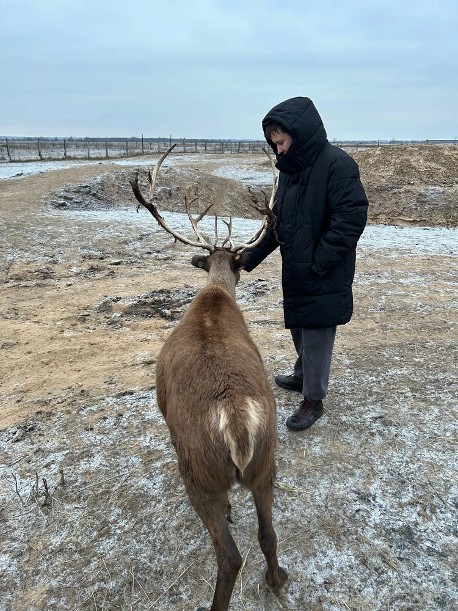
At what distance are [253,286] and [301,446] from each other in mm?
4163

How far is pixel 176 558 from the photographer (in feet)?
8.29

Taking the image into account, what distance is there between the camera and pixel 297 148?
10.2 ft

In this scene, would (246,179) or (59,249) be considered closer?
(59,249)

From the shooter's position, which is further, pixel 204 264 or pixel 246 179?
pixel 246 179

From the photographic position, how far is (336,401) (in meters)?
4.04

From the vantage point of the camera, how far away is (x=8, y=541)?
262 centimetres

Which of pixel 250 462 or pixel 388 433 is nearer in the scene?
pixel 250 462

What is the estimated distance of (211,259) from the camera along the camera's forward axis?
4.23 m

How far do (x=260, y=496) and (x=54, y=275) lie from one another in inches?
256

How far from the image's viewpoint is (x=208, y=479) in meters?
2.12

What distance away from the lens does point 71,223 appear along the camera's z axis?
10680mm

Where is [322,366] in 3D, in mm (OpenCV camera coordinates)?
(829, 537, 3533)

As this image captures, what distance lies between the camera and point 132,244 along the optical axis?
31.9 ft

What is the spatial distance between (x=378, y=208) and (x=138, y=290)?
14621 mm

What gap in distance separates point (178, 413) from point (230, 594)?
38.6 inches

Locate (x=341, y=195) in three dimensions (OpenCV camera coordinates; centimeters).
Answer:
(85, -83, 303)

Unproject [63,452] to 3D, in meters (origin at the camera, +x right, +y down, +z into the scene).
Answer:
(-1.39, 1.24, 3.37)

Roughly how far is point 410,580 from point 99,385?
3231mm

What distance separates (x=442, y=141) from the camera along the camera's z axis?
59531 mm

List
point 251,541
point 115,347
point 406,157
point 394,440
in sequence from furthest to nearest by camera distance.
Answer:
point 406,157 → point 115,347 → point 394,440 → point 251,541

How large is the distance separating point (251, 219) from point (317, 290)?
14291mm

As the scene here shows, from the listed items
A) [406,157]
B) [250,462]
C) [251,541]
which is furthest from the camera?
[406,157]
